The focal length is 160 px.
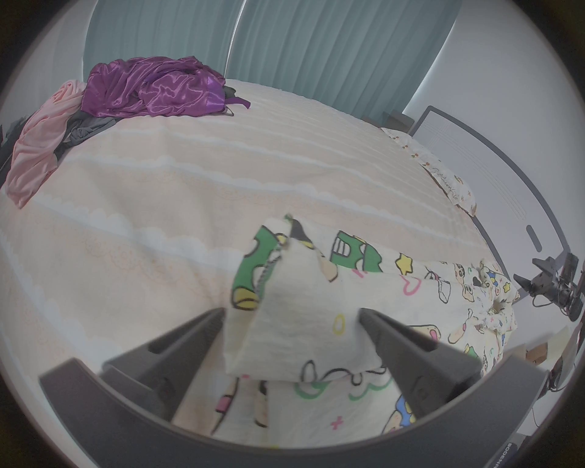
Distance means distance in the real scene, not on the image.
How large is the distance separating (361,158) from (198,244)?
336mm

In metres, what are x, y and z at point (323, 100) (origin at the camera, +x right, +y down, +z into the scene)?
(0.270, -1.156, 1.094)

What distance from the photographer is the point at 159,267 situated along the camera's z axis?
0.074 metres

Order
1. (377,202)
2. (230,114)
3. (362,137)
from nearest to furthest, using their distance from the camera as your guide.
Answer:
(377,202) < (230,114) < (362,137)

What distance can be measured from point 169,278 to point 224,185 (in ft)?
0.288

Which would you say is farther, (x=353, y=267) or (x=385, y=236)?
(x=385, y=236)

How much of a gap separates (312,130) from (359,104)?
1.422m

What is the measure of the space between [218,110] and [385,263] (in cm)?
33.8

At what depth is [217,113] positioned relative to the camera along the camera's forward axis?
9.13 inches

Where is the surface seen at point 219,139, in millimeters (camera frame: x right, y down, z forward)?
(-95, -125, 178)

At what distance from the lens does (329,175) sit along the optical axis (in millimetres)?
195

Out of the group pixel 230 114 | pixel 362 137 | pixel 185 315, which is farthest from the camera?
pixel 362 137

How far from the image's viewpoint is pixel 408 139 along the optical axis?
74.4cm

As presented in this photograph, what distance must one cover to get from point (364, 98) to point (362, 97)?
35 millimetres

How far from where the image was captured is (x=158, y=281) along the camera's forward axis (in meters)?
0.069

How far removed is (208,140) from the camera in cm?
16.9

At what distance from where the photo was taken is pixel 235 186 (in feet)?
0.435

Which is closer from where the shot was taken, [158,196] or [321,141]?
[158,196]

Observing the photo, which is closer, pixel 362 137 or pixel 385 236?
pixel 385 236

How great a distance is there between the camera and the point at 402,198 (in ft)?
0.810

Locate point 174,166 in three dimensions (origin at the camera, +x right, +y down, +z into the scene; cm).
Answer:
(-11.4, -6.6, 12.4)

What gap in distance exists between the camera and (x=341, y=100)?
3.605 ft

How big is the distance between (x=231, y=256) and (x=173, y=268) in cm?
3.6
